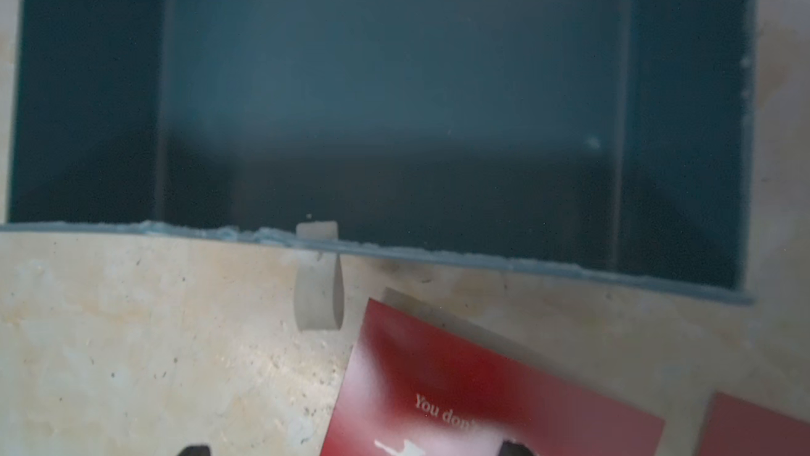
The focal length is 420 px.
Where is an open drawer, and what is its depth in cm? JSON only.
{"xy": [381, 17], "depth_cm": 15.1}
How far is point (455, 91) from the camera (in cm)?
14.3
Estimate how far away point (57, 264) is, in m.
0.196
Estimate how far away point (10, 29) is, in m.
0.211
